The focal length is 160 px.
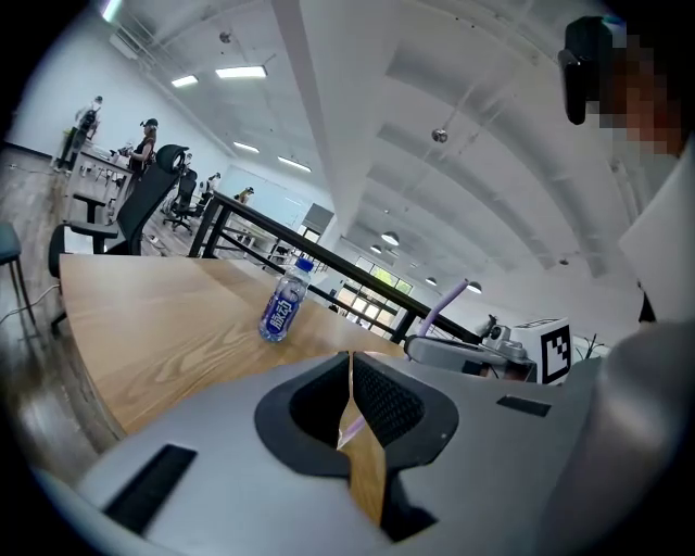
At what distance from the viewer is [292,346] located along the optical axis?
390 millimetres

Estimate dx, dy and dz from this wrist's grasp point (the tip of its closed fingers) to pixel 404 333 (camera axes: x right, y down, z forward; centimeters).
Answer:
(35.1, 31.7, 88.1)

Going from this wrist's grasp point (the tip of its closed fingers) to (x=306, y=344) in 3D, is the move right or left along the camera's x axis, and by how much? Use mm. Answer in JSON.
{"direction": "left", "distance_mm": 125}

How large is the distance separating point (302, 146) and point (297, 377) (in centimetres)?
545.7

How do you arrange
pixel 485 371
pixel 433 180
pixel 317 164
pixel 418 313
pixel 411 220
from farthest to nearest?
pixel 411 220 → pixel 317 164 → pixel 433 180 → pixel 418 313 → pixel 485 371

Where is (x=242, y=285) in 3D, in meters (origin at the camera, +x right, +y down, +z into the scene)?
(-0.390, 0.033, 0.546)

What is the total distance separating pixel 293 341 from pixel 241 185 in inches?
254.82

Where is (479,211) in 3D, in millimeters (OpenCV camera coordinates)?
(3287, -1637, 3324)

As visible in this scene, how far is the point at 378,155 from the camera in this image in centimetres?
343.9

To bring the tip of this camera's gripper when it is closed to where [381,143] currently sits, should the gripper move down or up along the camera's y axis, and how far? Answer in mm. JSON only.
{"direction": "up", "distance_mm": 3017}

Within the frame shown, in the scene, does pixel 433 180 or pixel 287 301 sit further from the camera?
pixel 433 180

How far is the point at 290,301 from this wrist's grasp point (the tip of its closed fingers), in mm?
277

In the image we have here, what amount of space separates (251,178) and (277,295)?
640.5 centimetres

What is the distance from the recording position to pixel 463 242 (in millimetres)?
4763

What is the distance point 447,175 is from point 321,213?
3.770 m

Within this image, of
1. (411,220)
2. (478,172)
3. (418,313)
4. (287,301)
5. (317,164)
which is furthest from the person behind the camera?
(411,220)

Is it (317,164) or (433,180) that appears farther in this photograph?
(317,164)

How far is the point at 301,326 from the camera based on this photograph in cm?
51.6

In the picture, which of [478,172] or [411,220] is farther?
[411,220]

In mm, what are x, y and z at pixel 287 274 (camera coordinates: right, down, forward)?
(-138, -5, 359)

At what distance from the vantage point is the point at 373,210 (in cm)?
564.7

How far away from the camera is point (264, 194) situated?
15.906 feet

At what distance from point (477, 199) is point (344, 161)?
3.149 metres

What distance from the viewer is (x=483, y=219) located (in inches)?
136.26

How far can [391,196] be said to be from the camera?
4632 mm

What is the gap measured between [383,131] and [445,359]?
4.070 metres

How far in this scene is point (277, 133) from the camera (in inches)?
140.66
